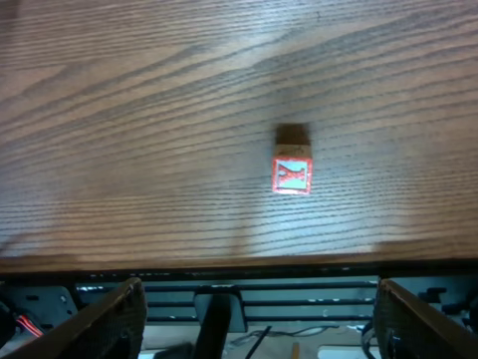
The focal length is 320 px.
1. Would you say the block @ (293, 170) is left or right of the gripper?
Right for the block @ (293, 170).
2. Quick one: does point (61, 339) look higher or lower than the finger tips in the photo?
In the photo, point (61, 339) appears lower than the finger tips.
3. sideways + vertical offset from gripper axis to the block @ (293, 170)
You'd move 0.025 m right and 0.024 m down.
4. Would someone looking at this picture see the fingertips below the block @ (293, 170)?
Yes.
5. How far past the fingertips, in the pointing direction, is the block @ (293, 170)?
0.150 m forward.
